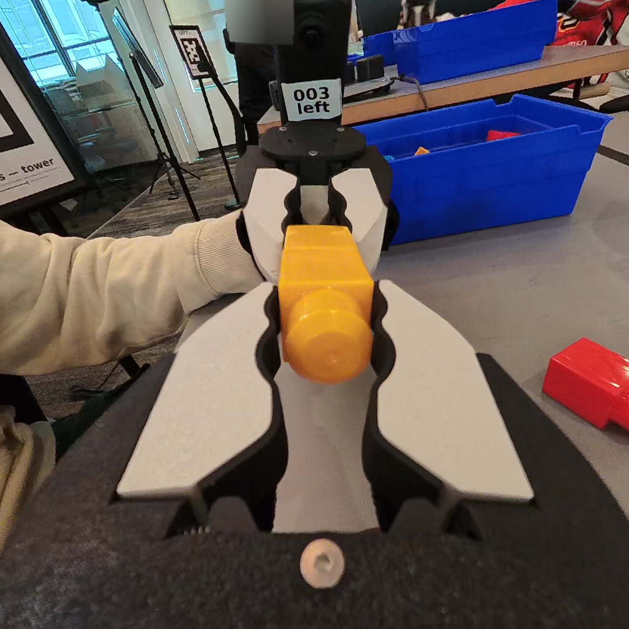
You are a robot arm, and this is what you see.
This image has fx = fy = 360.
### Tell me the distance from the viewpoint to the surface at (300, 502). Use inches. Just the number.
8.3

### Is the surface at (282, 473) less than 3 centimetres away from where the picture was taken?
No

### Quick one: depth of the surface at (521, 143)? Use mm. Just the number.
353

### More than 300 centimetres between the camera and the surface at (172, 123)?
Yes

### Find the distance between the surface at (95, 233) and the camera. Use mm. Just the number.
3208

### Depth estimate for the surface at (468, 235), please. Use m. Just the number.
0.421

